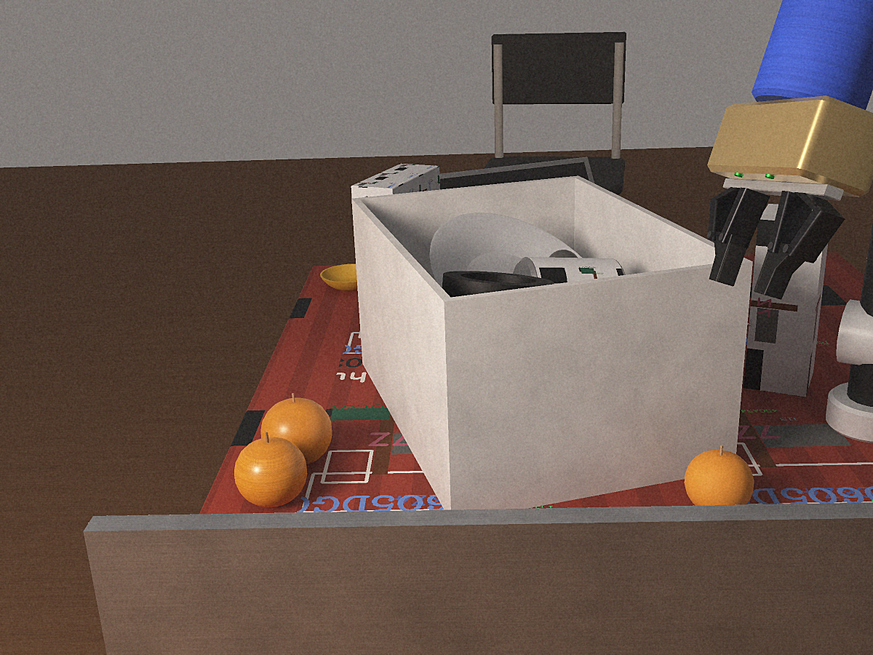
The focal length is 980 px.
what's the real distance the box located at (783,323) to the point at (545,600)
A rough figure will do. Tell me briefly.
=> Best guess: 562 millimetres.
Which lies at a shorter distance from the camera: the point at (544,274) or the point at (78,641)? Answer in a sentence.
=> The point at (544,274) is closer to the camera.
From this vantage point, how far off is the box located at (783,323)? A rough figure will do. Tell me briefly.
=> Close to 1125 millimetres.
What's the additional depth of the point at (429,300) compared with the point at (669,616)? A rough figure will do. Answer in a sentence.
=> That's about 179 millimetres.
